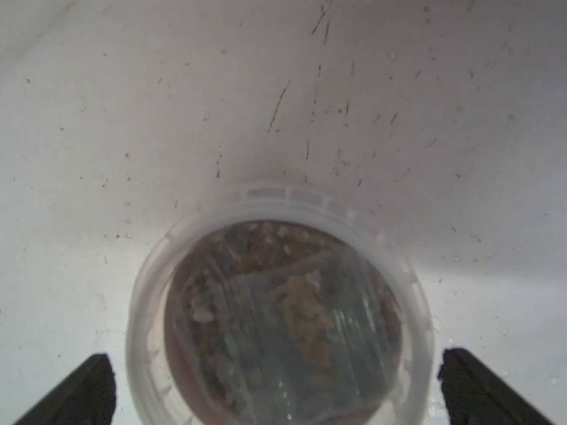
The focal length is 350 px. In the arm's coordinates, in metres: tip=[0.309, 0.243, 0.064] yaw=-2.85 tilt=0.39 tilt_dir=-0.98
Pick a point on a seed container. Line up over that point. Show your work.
Seed container: at (278, 337)
Where the gripper would land: (277, 370)
Error right in the picture ≈ 0.001 m
Error up in the picture ≈ 0.015 m
Picture right, in the arm's axes = (cos(yaw), sin(yaw)) = (cos(-2.85), sin(-2.85)) = (-0.958, -0.287)
Picture up, in the arm's axes = (-sin(yaw), cos(yaw)) = (0.287, -0.958)
Move = error right × picture right + error up × picture up = 0.001 × (-0.958, -0.287) + 0.015 × (0.287, -0.958) = (0.003, -0.015) m
Target = tip + move = (0.309, 0.243) + (0.003, -0.015) = (0.312, 0.228) m
Distance to move = √(0.003² + (-0.015)²) = 0.015 m
Lined up to begin with (within 0.02 m)? 0.015 < 0.02, so yes
